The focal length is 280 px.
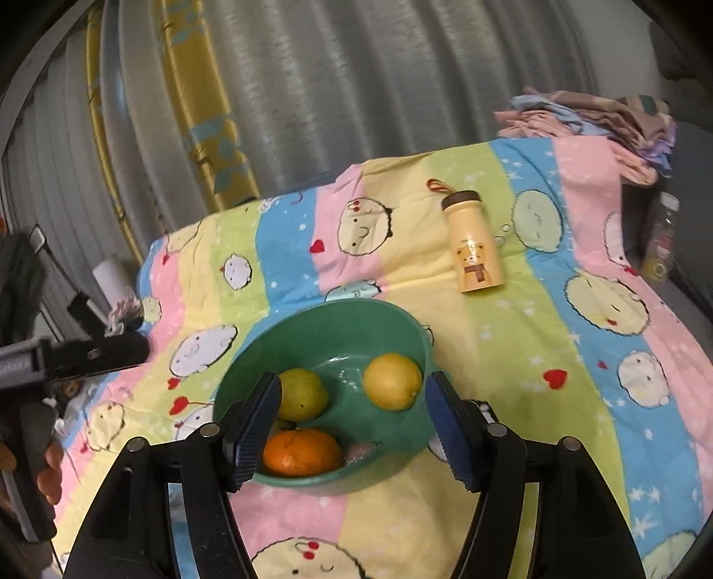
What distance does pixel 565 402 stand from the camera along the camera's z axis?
0.616ft

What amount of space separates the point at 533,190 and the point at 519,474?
0.461 meters

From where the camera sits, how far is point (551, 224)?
36.5cm

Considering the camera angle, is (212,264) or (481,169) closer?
(481,169)

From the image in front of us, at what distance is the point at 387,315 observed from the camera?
0.270 metres

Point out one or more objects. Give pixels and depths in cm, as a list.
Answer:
- yellow-green fruit (303, 393): 25.2 cm
- yellow bear-print bottle (477, 245): 33.2 cm
- yellow lemon (392, 380): 23.1 cm
- green bowl (338, 321): 30.9 cm
- orange (301, 451): 18.1 cm

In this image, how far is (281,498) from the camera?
198 mm

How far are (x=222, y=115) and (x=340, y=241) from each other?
77.5cm

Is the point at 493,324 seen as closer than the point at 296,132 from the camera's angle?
Yes

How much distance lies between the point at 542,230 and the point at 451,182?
0.567 feet

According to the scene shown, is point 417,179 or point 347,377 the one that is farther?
point 417,179

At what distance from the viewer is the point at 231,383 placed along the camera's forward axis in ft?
0.842

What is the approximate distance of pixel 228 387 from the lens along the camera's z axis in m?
0.252

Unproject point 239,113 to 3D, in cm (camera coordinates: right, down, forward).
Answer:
(-39.0, -65.1, 71.3)

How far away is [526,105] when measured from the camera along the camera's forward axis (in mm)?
366

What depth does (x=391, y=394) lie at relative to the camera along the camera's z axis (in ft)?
0.750

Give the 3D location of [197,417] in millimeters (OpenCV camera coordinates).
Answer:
(-218, 158, 315)

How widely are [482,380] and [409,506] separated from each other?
0.462ft
